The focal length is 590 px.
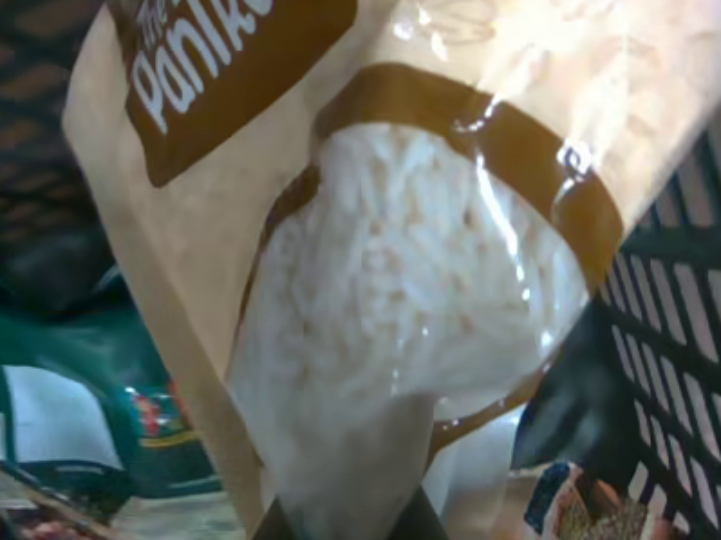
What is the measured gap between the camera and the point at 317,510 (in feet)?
0.227

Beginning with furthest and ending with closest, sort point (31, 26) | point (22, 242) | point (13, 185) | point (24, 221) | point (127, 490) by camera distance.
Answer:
point (22, 242) > point (24, 221) > point (13, 185) > point (127, 490) > point (31, 26)

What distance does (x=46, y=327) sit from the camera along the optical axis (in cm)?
22.0

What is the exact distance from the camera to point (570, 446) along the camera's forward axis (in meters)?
0.287

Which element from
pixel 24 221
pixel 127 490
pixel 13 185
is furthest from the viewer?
pixel 24 221

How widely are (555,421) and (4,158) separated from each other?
278mm

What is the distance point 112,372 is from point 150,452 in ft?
0.121

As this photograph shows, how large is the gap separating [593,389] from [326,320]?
0.242m

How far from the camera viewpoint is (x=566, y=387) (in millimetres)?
286

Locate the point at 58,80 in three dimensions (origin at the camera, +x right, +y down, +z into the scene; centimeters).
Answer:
(-10.5, -6.6, 20.0)

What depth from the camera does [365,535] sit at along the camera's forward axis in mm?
69

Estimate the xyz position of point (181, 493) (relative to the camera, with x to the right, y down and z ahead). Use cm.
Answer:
(-7.3, 9.1, 23.8)

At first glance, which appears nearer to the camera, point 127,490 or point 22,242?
point 127,490

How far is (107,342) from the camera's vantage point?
209 millimetres

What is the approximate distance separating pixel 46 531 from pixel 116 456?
0.101m

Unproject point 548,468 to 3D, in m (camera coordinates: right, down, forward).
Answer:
(0.092, 0.097, 0.289)

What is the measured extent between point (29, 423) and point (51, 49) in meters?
0.159

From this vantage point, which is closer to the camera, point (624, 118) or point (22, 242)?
point (624, 118)

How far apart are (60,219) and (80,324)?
153mm

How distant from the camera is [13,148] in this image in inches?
9.45

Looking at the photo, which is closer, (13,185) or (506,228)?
(506,228)

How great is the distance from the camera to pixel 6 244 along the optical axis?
0.353 m

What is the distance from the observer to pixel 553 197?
0.073m
